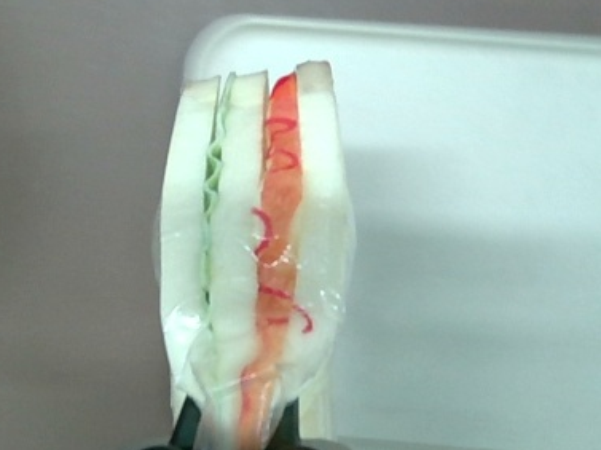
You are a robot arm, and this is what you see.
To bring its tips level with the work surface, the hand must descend 205 millimetres.
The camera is 357 millimetres above the work surface.
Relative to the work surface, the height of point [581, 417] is 0 millimetres.
